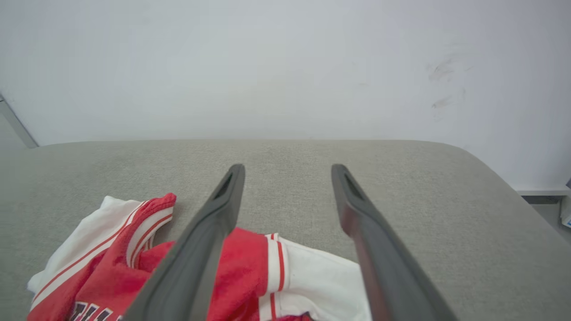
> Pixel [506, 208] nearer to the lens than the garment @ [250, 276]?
no
